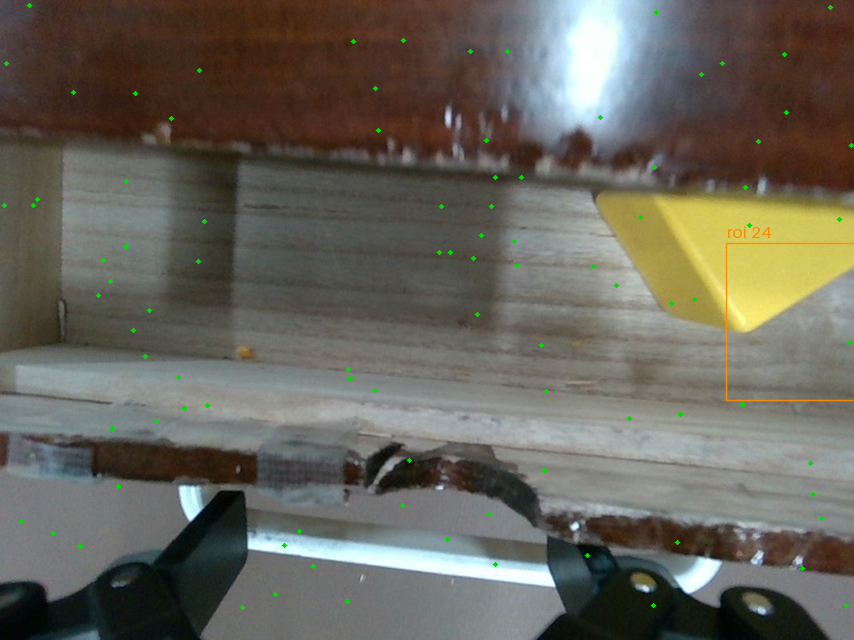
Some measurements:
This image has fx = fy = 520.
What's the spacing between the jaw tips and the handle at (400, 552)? About 0.010 meters
